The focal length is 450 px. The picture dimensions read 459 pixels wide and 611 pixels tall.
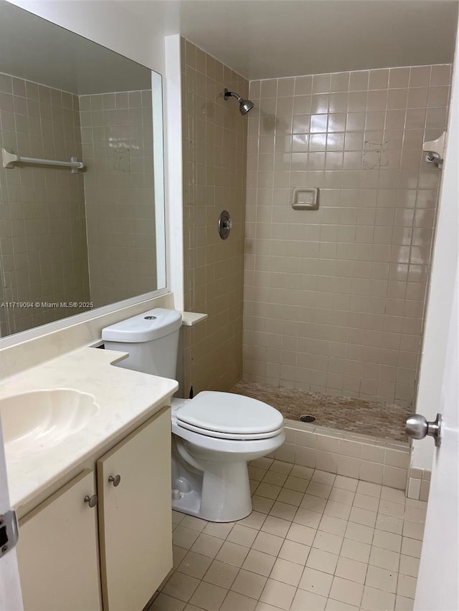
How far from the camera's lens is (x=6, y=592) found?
0.52 metres

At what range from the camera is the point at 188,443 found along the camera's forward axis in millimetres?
1814

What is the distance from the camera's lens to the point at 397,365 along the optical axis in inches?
108

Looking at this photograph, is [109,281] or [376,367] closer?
[109,281]

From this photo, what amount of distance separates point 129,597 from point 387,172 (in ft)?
7.76

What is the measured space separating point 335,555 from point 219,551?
0.44m

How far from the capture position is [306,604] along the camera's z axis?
1513mm

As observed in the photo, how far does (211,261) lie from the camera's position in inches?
99.4

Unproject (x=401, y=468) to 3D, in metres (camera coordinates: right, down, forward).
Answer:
(0.81, 0.77, 2.13)

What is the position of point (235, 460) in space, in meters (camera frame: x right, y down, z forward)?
(0.02, 0.61, 1.77)

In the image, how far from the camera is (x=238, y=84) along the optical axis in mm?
2609

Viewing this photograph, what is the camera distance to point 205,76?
88.1 inches

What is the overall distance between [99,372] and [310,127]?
6.55 ft

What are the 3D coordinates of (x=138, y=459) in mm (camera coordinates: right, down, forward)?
(-245, 413, 1211)

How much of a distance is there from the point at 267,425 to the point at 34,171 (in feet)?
4.38

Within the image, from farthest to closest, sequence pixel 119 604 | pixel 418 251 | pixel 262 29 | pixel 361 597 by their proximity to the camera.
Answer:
pixel 418 251
pixel 262 29
pixel 361 597
pixel 119 604

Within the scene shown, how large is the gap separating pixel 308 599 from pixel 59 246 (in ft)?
5.40

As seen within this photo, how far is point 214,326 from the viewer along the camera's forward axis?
104 inches

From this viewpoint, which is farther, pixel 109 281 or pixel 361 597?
pixel 109 281

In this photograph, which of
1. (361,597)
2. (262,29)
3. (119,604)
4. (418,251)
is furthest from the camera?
(418,251)

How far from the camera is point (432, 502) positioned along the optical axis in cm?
89

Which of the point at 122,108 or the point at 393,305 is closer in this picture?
the point at 122,108

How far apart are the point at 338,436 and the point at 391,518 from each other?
1.41 feet
